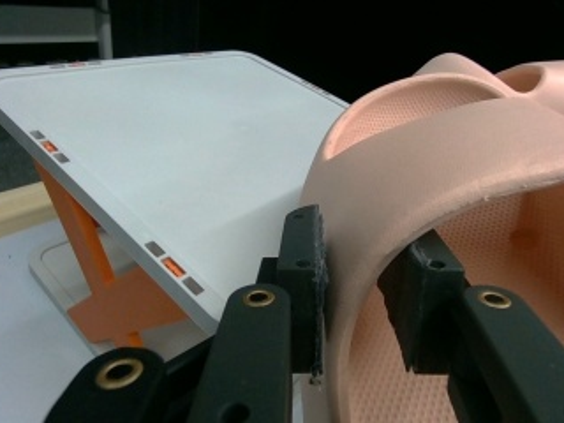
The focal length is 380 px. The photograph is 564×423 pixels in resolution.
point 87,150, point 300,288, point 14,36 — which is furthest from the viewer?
point 14,36

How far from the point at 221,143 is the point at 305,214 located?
168 millimetres

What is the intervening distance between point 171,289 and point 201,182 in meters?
0.075

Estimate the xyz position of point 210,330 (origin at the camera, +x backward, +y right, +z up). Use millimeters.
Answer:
(-156, -28, -48)

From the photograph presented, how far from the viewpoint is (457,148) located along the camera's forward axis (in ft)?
0.287

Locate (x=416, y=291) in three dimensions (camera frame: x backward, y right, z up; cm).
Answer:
(-7.5, 2.7, -1.6)

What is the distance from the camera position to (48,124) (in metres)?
0.235

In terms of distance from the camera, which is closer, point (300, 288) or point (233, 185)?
point (300, 288)

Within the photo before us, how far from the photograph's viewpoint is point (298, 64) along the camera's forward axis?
1533 mm

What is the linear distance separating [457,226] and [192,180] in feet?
0.469

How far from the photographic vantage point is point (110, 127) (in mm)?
248

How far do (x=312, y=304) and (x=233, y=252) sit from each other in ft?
0.362

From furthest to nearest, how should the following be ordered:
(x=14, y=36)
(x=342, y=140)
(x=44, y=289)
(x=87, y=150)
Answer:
1. (x=14, y=36)
2. (x=44, y=289)
3. (x=87, y=150)
4. (x=342, y=140)

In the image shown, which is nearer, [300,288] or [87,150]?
[300,288]

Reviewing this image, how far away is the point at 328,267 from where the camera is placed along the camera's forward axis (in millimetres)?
94

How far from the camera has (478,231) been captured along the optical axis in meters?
0.172

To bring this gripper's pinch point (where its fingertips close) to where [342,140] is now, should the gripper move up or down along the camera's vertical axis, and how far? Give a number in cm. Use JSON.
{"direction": "up", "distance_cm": 3.7}

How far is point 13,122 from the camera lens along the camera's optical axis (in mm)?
231

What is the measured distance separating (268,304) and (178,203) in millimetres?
144

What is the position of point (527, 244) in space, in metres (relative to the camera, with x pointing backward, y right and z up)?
(-0.167, 0.114, -0.015)

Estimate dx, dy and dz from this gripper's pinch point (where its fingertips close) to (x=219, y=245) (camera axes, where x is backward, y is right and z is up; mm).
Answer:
(-74, -50, -9)

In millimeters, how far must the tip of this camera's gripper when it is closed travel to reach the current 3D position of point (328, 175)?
27

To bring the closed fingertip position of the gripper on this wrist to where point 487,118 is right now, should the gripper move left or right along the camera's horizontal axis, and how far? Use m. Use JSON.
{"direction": "right", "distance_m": 0.033}

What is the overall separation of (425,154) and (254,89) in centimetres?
27.5

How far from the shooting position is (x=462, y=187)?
3.04 inches

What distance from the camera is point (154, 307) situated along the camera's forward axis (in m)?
0.200

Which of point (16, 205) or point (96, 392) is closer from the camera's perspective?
point (96, 392)
